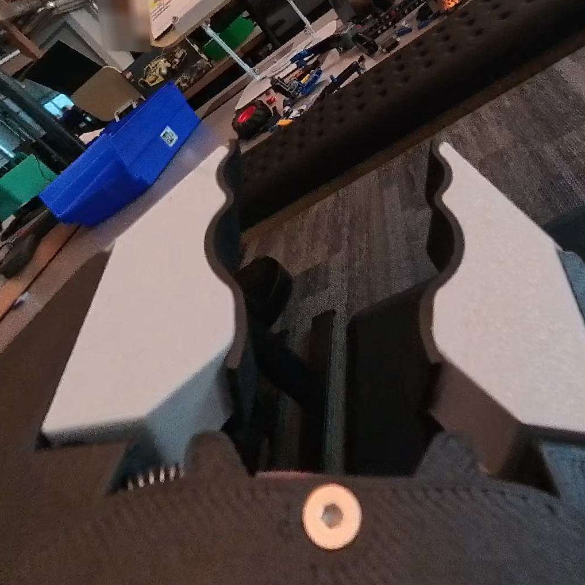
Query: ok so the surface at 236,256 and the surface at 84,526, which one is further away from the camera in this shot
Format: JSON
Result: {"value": "surface at 236,256"}
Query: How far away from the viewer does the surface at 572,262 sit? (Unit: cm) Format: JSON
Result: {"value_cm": 8.4}
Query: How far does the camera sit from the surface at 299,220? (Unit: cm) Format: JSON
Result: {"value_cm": 206.5}
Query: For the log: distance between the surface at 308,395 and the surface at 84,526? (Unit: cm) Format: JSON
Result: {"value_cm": 120.1}
